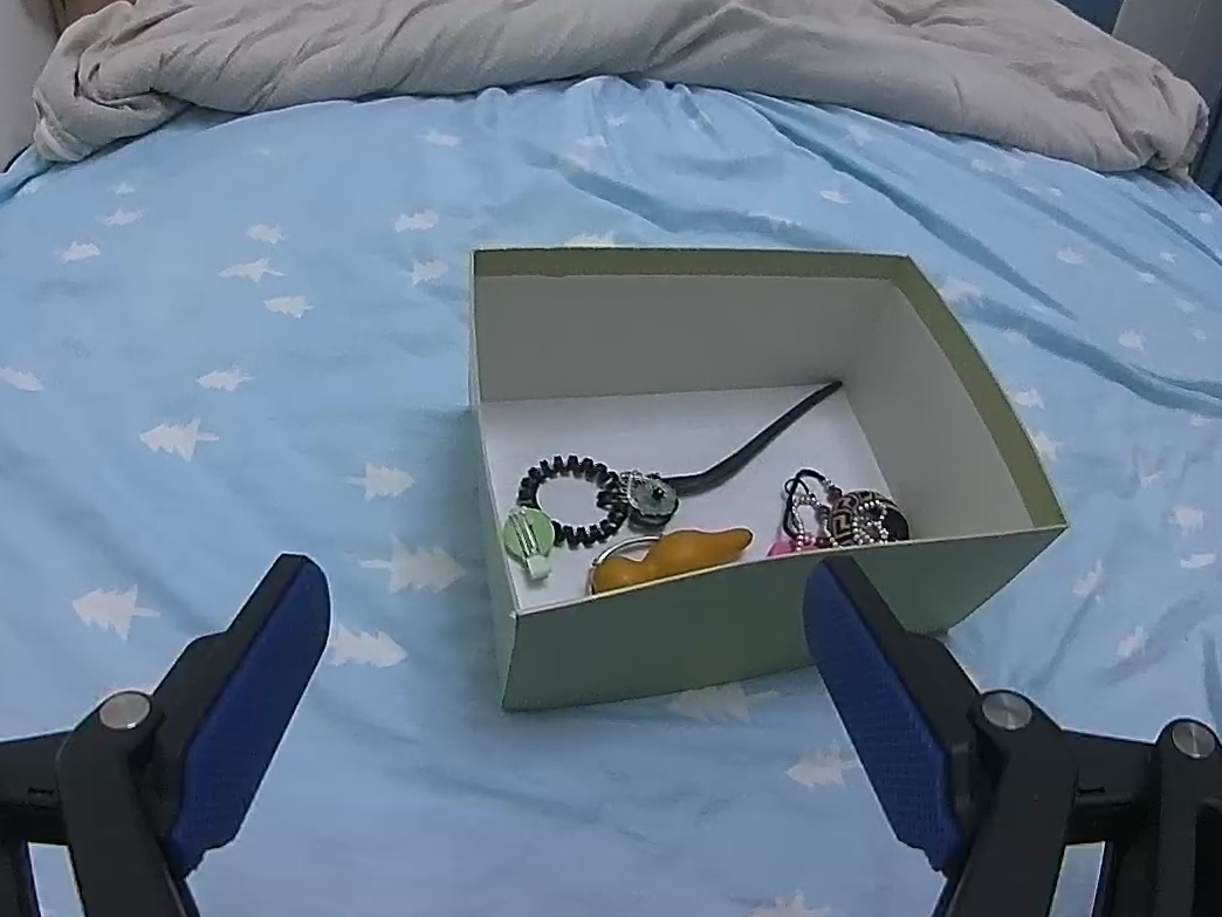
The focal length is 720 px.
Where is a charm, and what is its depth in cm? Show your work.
Position in the image: (523, 529)
Edge pixels: (527, 506), (527, 579)
Span in the image = 579 − 506 = 73 px
True span ≈ 3.5 cm
Depth = focal length × true span / span in the image = 720 × 3.5 / 73 = 34.5 cm
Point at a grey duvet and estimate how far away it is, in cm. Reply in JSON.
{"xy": [823, 0], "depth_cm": 90.5}
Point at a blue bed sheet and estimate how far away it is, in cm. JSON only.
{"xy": [192, 355], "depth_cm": 41.2}
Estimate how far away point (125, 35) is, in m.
0.58
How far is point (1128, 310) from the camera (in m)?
0.55
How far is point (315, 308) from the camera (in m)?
0.45
